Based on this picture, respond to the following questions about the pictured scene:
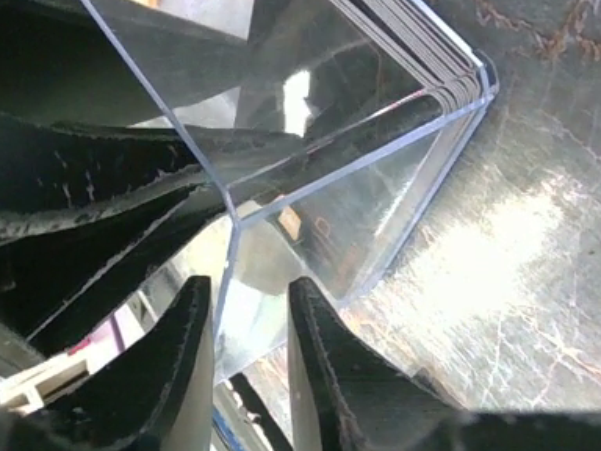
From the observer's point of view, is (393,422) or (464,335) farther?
(464,335)

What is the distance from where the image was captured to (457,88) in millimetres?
140

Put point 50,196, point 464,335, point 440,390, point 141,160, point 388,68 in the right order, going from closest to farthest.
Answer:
point 50,196 → point 141,160 → point 388,68 → point 464,335 → point 440,390

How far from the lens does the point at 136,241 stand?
0.469 ft

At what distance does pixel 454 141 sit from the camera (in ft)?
0.488

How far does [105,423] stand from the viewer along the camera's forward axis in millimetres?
72

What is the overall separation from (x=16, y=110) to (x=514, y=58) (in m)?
0.102

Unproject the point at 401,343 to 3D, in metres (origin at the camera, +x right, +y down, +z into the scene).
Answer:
(0.031, 0.036, 0.211)

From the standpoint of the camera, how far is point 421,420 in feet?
0.238

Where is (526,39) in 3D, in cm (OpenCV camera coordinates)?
(4.1, -3.4, 12.5)

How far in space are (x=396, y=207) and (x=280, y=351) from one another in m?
0.152

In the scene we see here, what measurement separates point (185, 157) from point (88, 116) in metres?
0.040

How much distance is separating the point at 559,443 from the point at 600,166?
0.332 feet

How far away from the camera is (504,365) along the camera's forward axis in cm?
17.2

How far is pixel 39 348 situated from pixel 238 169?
5.8 cm

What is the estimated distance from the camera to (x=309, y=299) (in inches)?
4.96

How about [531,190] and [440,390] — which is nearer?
[531,190]

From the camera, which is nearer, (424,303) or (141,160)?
(141,160)

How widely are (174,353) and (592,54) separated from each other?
8.4 cm

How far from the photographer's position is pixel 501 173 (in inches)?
5.71

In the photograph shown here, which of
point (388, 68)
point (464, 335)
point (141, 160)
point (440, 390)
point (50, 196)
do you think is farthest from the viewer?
point (440, 390)

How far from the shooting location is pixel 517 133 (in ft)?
0.447

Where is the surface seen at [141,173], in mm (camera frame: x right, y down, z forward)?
(-29, -9, 120)
